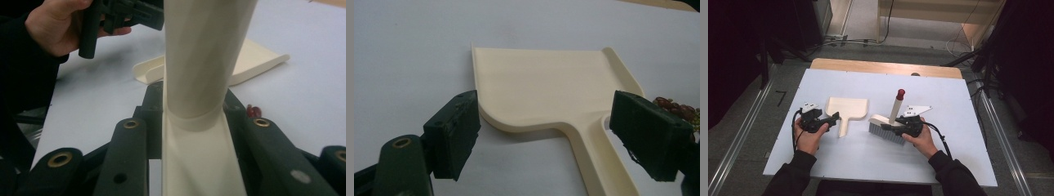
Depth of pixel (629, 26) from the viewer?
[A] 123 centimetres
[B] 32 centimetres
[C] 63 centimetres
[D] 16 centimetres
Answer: B
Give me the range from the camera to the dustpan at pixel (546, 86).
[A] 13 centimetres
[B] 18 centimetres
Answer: B
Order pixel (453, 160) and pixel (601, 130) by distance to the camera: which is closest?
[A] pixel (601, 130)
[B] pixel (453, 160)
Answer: B
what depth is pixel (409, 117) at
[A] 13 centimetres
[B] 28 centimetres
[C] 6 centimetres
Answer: A
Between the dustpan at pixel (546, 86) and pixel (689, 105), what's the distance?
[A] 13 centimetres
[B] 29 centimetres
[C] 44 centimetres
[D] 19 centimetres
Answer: D
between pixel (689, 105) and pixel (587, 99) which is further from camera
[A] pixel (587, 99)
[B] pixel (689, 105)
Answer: B
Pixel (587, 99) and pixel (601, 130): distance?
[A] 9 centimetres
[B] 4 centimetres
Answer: B
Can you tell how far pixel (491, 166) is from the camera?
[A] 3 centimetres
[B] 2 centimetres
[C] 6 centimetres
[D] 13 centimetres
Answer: D
